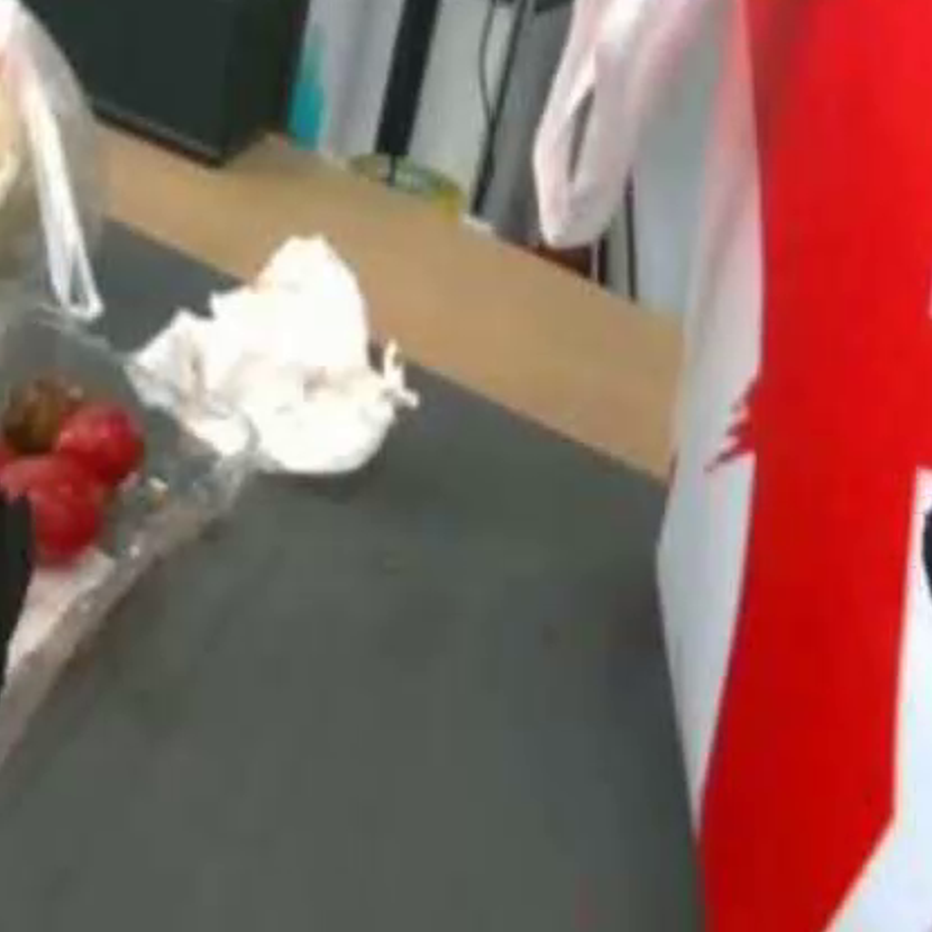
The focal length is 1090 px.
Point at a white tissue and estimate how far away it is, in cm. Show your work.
Pixel: (279, 360)
Edges: (202, 435), (368, 324)
Apparent size = sqrt((368 - 202)^2 + (435 - 324)^2) = 200 px
Physical size ≈ 7.7 cm
Depth = focal length * physical size / apparent size = 1090 * 7.7 / 200 = 42.0 cm
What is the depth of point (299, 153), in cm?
81.4
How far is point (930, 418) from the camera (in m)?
0.201
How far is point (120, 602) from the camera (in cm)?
34.5
